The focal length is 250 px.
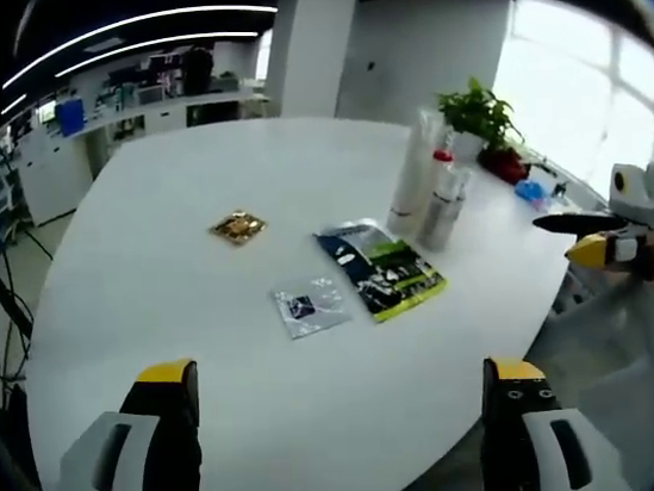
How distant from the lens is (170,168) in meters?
0.49

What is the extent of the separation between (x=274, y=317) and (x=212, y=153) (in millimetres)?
532

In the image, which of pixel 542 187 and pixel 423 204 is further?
pixel 542 187

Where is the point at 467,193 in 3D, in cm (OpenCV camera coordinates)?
(37.1, -14.1, 58.5)

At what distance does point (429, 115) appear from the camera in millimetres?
269

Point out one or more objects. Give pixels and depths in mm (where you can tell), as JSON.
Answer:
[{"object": "small clear packet", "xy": [311, 308]}, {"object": "potted plant", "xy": [481, 117], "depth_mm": 755}, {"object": "counter", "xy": [285, 261], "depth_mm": 291}]

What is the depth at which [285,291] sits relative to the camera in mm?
256

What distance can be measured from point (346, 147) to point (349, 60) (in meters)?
3.14

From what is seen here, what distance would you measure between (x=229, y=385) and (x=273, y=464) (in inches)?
2.83

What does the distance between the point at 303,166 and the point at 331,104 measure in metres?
2.63

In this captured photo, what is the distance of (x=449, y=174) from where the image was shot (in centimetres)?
28.6

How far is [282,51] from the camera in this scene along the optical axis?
209.4cm

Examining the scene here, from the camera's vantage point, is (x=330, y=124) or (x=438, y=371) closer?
(x=438, y=371)

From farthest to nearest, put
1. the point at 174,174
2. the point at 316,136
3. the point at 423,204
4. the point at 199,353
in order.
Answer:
the point at 316,136
the point at 174,174
the point at 423,204
the point at 199,353

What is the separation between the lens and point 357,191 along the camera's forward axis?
47.3cm

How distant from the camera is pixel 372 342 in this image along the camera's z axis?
219 millimetres

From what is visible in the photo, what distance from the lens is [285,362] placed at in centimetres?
19.2

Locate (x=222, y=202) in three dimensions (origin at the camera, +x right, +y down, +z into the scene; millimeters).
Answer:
(-171, -72, 384)
